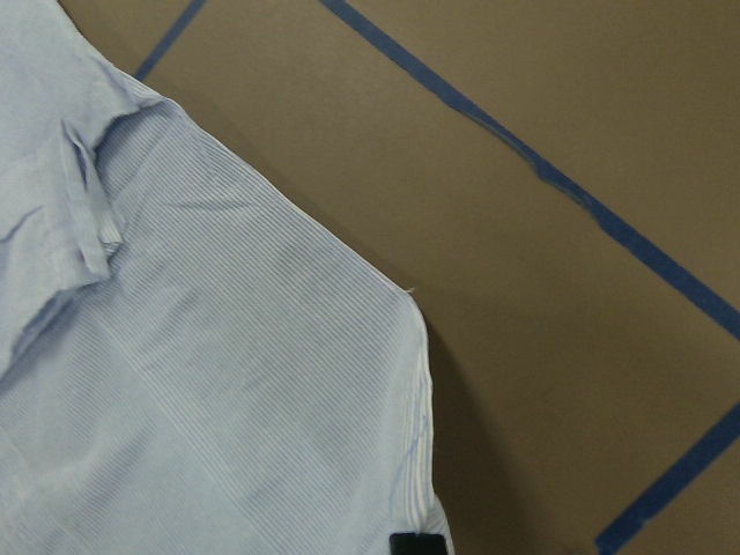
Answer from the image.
Straight-line distance, the surface at (128,140) to the surface at (350,489)? Use a full sentence.
Answer: A straight line from the surface at (128,140) to the surface at (350,489) would be 26.8 cm long.
What's the depth to the surface at (297,72)? Use a full sentence.
Answer: The camera is separated from the surface at (297,72) by 33.4 cm.
how far away is the surface at (398,219) from the camera in this shot
Use a full sentence.
Answer: Looking through the camera, the surface at (398,219) is about 30.1 cm away.
How far is the surface at (578,337) from me, looking through this camera? Use a full sentence.
Answer: The distance between the lens and the surface at (578,337) is 26.4 cm.
